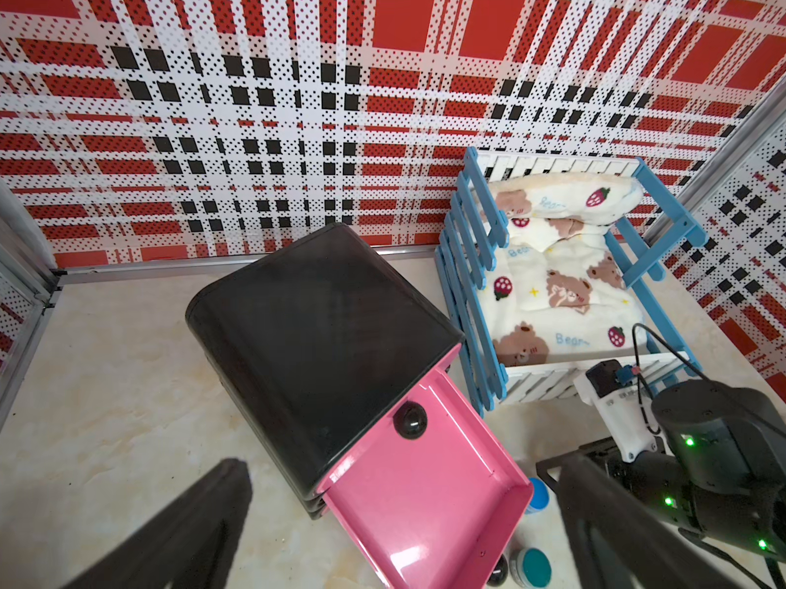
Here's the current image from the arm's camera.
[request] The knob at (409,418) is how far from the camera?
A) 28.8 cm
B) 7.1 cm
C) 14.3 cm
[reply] A
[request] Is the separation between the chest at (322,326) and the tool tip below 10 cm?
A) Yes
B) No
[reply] B
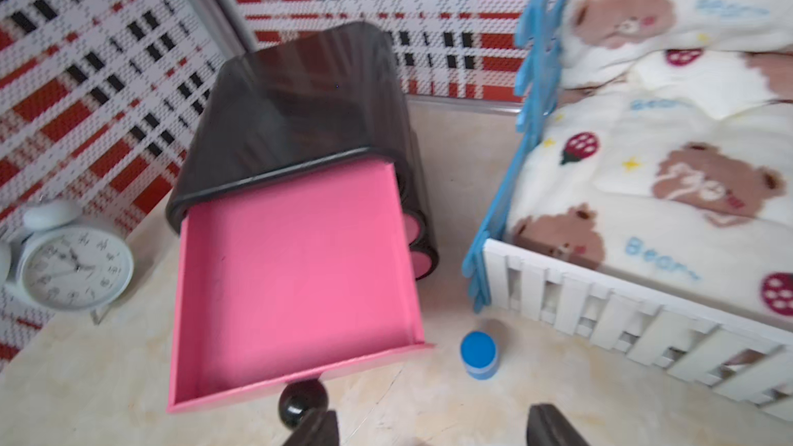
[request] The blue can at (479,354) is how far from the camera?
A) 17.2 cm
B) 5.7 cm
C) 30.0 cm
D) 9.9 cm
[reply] C
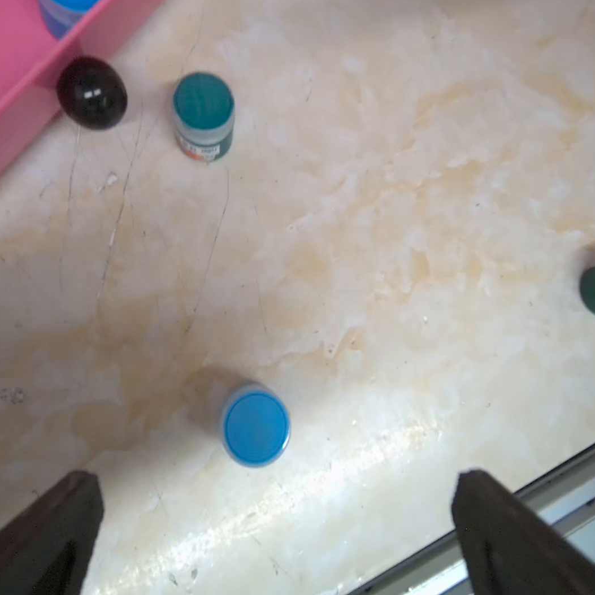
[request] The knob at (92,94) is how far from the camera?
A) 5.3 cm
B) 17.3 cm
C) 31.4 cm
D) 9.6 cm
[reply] B
